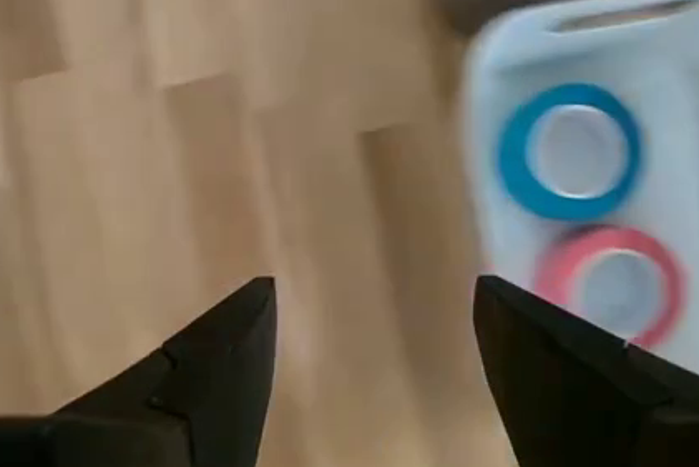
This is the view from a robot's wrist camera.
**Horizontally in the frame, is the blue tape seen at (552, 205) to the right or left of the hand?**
right

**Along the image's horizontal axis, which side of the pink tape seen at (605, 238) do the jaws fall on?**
left

